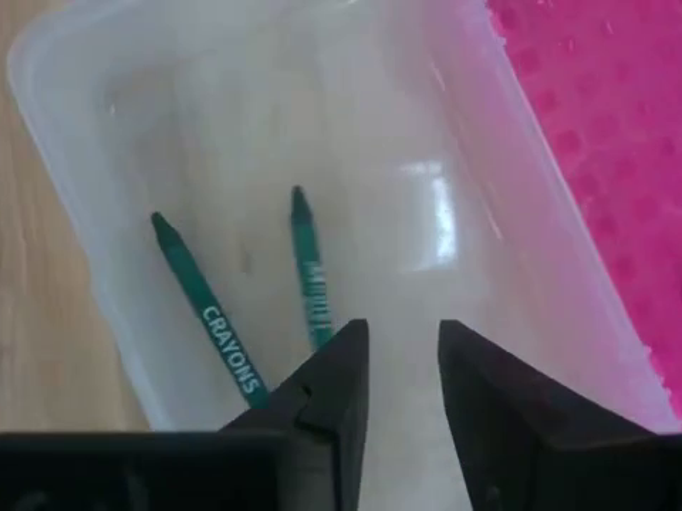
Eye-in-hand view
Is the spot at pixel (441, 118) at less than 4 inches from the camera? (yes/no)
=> No.
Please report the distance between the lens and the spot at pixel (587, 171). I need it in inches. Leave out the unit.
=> 6.6
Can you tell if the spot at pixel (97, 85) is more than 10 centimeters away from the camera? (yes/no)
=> Yes.
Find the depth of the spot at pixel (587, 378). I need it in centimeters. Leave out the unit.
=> 15.7
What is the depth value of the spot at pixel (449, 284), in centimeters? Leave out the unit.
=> 16.5
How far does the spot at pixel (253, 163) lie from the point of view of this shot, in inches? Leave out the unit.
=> 6.6
